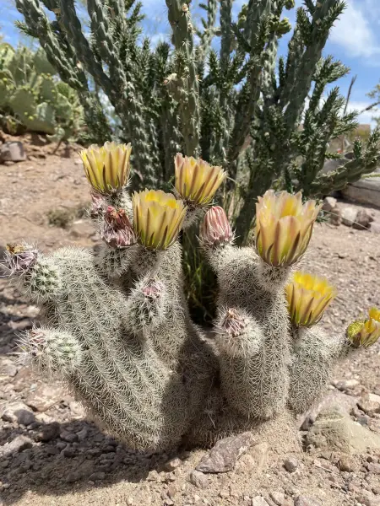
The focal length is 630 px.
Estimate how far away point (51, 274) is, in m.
0.590
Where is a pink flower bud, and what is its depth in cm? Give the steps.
Location: (215, 228)
Endpoints: (214, 245), (216, 206)
Size in the image = sqrt((216 - 214)^2 + (245 - 206)^2) = 39 px
True size: about 4.2 cm
Depth = focal length * true size / size in the image = 630 * 4.2 / 39 = 67.8 cm
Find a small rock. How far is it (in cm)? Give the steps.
Location: (225, 454)
Endpoints: (200, 471), (252, 435)
Size in the image = sqrt((252 - 200)^2 + (471 - 435)^2) = 63 px
True size: about 6.6 cm
Depth = focal length * true size / size in the image = 630 * 6.6 / 63 = 66.0 cm
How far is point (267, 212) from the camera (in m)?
0.584
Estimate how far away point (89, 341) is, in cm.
61.1
